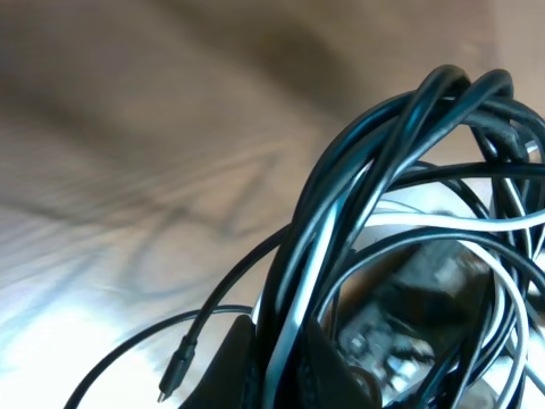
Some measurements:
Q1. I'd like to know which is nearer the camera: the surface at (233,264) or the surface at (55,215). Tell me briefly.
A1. The surface at (55,215), I think.

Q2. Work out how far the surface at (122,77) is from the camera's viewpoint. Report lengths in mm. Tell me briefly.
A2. 296 mm or so.

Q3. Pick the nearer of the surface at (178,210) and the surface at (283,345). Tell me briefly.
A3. The surface at (283,345) is nearer.

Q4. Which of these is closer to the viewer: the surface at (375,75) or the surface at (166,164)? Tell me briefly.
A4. That's the surface at (166,164).

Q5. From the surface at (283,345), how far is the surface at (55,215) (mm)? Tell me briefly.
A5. 247 mm or so.

